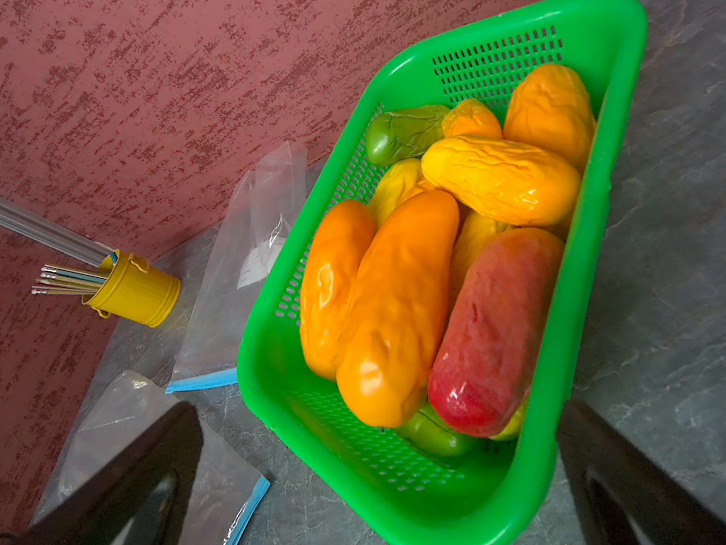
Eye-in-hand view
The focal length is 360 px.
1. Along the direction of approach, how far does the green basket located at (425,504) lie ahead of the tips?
45mm
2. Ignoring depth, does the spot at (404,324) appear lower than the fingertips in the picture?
no
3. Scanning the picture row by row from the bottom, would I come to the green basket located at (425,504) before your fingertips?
yes
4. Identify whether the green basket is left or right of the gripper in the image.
right
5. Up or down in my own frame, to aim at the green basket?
down
